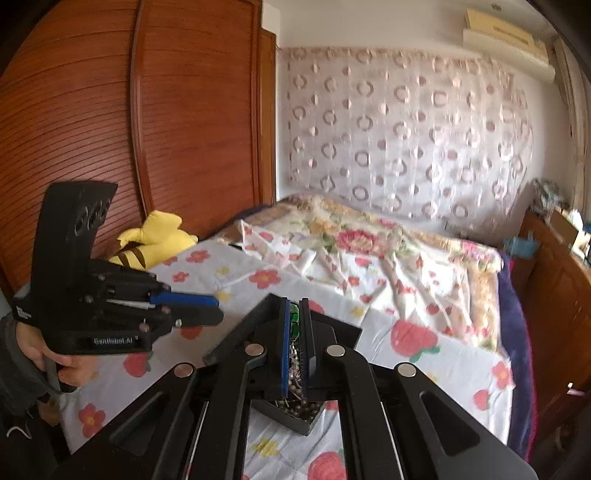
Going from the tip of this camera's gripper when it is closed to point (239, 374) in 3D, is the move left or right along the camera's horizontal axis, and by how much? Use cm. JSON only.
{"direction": "left", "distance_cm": 1.9}

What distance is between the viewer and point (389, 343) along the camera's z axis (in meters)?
0.277

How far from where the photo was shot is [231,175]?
1138 millimetres

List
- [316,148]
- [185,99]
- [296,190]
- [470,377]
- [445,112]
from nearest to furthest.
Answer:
[470,377], [185,99], [445,112], [316,148], [296,190]

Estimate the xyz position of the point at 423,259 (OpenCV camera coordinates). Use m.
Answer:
(0.542, 0.046, 0.846)

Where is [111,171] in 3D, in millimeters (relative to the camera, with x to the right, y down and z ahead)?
(-679, -288, 601)

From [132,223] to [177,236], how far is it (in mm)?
270

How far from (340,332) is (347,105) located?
195.8 cm

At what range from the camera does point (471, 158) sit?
4.212 feet

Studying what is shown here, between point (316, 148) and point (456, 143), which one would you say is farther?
point (316, 148)

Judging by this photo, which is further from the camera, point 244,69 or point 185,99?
point 244,69

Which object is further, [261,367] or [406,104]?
[406,104]

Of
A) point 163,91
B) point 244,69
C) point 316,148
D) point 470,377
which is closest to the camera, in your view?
point 470,377

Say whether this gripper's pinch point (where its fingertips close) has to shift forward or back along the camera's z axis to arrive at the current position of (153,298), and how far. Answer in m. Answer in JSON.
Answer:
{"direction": "forward", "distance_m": 0.026}

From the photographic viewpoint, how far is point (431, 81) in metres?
1.163

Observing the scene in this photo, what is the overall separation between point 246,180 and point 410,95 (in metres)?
1.447

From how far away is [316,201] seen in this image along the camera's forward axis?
1.363 meters

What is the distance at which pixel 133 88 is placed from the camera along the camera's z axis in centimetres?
50.6

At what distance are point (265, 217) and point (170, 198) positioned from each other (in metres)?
0.496

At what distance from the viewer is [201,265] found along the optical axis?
437 millimetres

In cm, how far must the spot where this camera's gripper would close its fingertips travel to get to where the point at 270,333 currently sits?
3.8

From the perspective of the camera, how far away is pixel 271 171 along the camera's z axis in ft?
7.277

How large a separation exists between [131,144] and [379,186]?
182.6 centimetres

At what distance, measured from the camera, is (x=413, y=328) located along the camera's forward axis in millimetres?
295

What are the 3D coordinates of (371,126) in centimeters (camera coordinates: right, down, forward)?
(63.7, -102.3, 163.0)

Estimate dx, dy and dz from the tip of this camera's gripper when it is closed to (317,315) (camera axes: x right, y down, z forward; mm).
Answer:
(26, 42, 132)

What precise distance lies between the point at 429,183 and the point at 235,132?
4.986ft
